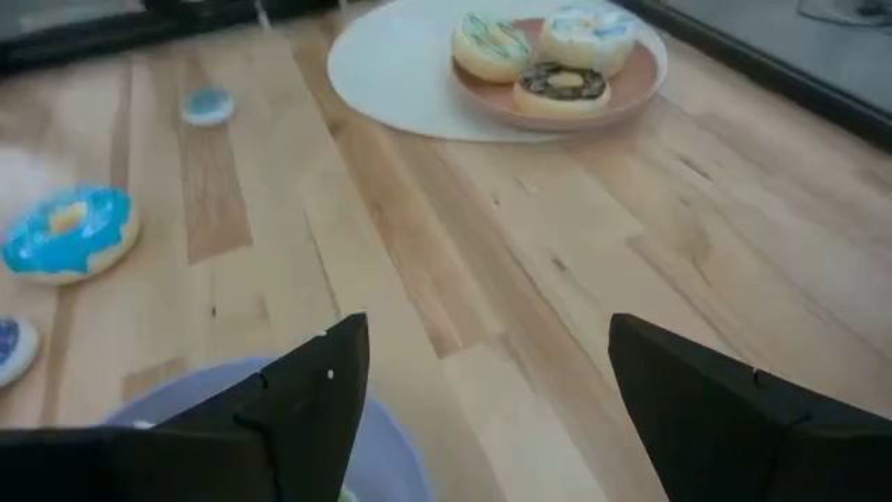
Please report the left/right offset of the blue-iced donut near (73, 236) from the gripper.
26.7 cm left to line up with the blue-iced donut near (73, 236).

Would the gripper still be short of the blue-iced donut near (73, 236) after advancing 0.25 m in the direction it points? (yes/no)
No

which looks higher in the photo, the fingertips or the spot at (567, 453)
The fingertips are higher in the photo.

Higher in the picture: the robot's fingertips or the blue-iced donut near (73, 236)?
In the picture, the blue-iced donut near (73, 236) appears higher than the robot's fingertips.

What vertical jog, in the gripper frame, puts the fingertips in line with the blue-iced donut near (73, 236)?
The gripper's vertical error to the blue-iced donut near (73, 236), expressed in its own frame, is 4.1 cm down.

